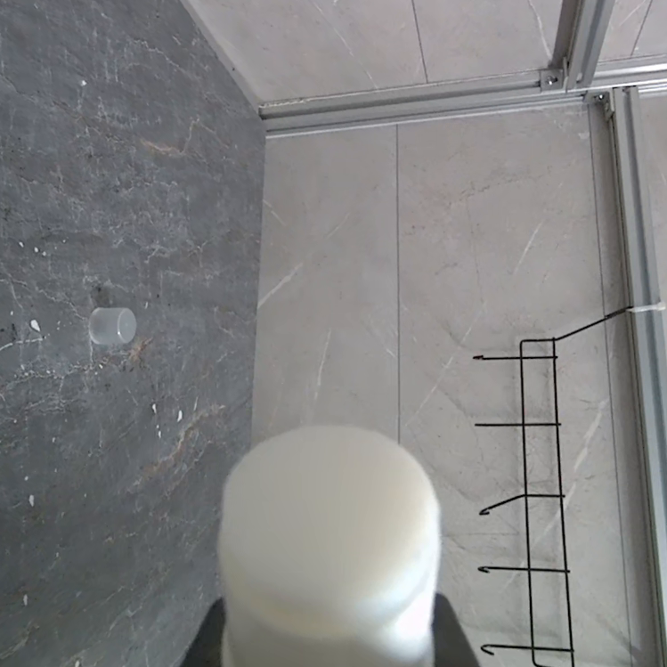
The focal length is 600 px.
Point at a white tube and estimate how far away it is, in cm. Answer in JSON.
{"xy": [328, 528], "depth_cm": 6.0}
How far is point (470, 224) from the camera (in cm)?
79.4
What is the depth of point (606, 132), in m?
0.77
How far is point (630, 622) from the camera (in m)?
0.65
